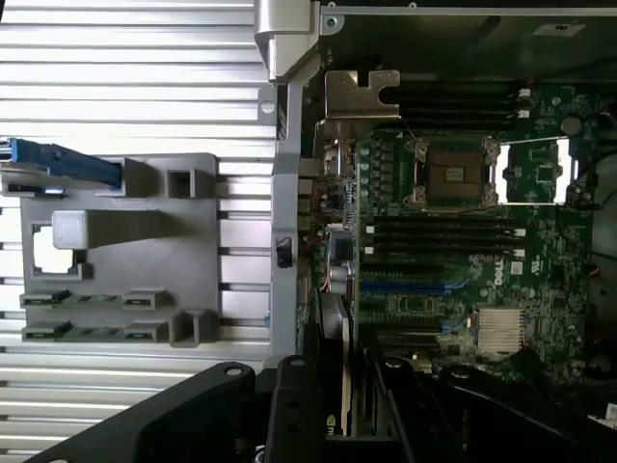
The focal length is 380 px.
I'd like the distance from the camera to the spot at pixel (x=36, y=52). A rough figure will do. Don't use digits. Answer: Forty-two centimetres
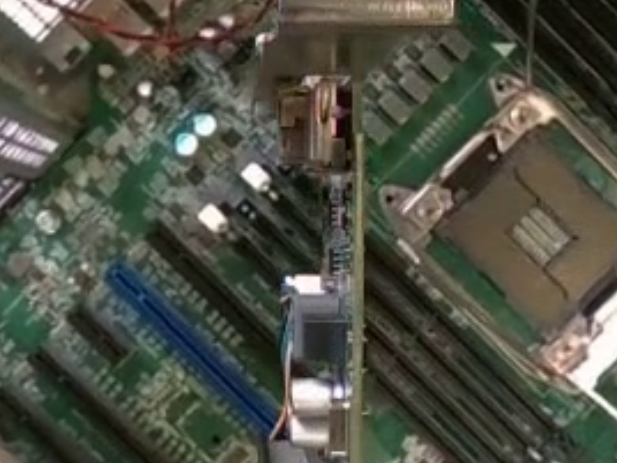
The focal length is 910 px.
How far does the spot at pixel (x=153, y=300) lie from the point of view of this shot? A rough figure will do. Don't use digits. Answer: Thirty-two centimetres
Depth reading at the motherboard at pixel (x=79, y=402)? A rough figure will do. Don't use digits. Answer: Thirty-two centimetres
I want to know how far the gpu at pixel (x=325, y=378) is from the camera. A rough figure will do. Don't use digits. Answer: Fifteen centimetres
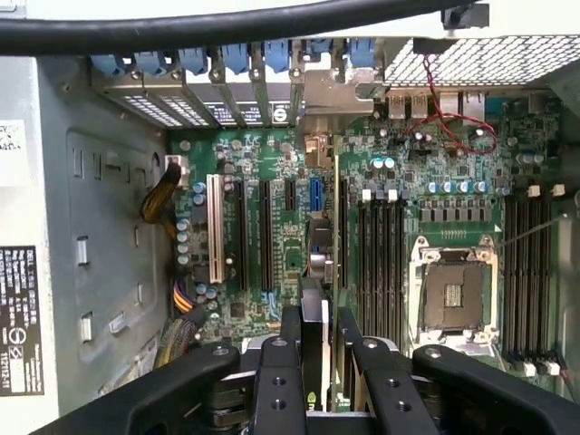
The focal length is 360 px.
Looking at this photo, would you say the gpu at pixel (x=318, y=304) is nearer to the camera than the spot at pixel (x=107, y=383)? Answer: Yep
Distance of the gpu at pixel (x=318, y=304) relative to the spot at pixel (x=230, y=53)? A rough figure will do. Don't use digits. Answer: Twelve centimetres
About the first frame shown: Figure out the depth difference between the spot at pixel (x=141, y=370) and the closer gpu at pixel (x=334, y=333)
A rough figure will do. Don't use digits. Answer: Twenty-nine centimetres
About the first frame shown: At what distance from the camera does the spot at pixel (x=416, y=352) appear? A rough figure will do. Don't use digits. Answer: Thirty-nine centimetres
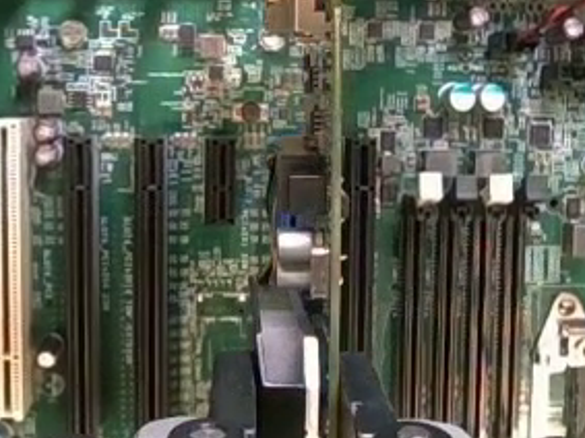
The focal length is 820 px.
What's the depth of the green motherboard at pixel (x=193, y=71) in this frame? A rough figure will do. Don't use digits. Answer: Twenty-four centimetres
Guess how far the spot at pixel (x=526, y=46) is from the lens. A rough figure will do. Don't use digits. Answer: Twenty-three centimetres
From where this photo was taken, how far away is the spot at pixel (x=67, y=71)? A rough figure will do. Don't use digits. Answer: Twenty-three centimetres
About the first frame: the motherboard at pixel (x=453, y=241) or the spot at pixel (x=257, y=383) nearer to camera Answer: The spot at pixel (x=257, y=383)
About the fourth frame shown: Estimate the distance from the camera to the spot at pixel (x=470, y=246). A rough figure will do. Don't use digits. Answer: Twenty-five centimetres
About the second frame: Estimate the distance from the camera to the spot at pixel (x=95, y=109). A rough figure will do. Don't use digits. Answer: Thirty-three centimetres
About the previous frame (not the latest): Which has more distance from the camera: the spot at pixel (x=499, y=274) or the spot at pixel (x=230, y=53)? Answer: The spot at pixel (x=499, y=274)
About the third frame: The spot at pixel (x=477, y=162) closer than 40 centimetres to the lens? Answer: Yep
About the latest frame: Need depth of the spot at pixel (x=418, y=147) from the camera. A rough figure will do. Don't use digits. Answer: Twenty-five centimetres
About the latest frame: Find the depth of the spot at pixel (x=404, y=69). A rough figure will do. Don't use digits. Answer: Twenty-five centimetres
